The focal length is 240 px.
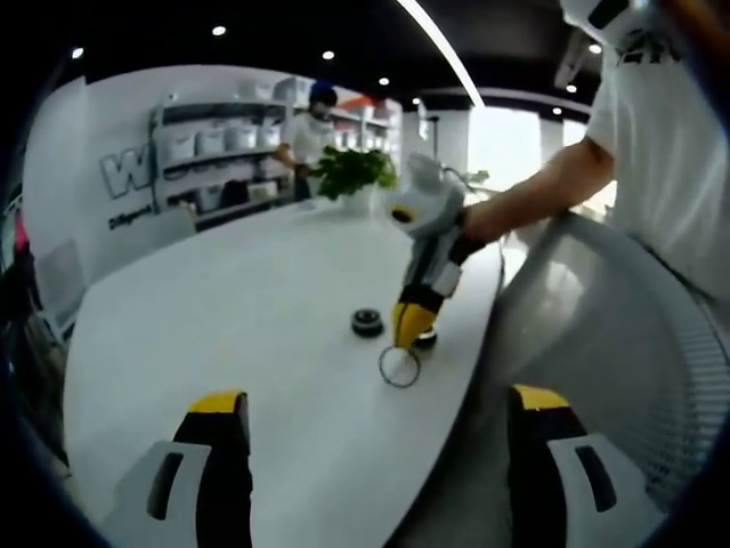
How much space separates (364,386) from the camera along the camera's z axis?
0.237 metres

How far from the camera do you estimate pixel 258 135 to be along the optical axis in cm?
191.7

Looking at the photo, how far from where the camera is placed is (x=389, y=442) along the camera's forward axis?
0.177 meters

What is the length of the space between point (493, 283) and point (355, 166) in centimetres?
71.0

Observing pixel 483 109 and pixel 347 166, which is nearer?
pixel 347 166

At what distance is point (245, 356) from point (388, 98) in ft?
17.350

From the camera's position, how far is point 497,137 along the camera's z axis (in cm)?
395.9

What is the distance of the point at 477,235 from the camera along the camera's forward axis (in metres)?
0.268

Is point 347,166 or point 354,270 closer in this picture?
point 354,270

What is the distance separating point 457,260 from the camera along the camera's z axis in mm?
229

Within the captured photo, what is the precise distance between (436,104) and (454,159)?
143.8 cm

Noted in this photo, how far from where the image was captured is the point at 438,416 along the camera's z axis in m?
0.199

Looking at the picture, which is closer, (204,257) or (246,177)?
(204,257)

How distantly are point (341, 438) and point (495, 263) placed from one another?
505mm

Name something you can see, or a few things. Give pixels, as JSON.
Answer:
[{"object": "ring", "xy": [399, 365]}]

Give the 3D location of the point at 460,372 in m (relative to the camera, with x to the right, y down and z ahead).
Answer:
(0.098, 0.103, 0.247)

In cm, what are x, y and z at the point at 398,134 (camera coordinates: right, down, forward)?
(53.8, -313.8, 451.1)

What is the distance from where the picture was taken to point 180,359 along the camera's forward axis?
246 mm
